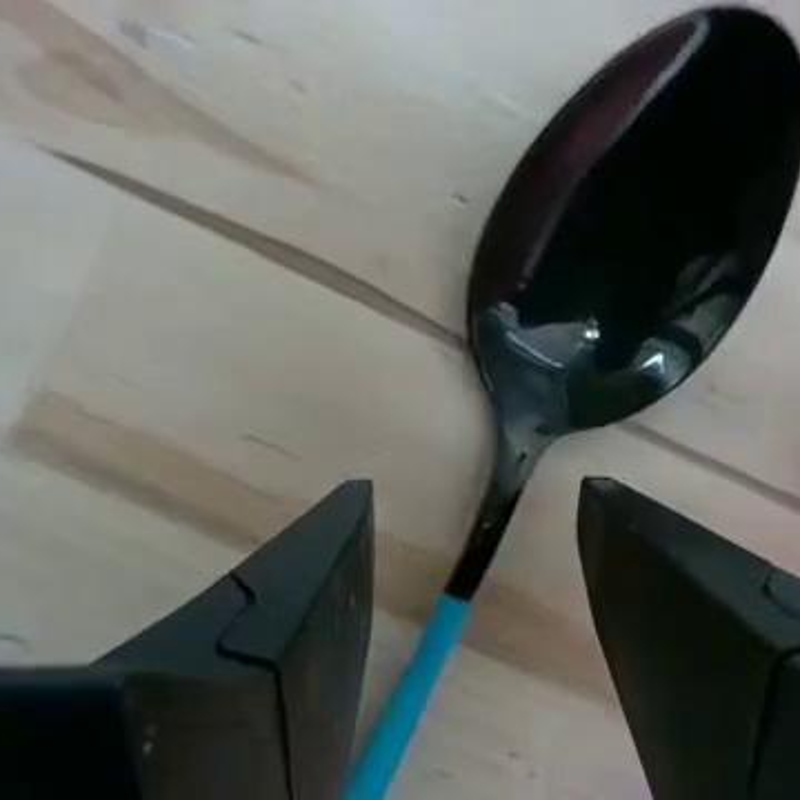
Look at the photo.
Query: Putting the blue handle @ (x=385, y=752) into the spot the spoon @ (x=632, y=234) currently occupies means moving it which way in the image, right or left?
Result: Right
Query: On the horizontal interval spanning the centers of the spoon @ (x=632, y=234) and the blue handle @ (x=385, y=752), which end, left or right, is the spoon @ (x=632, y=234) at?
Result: Right
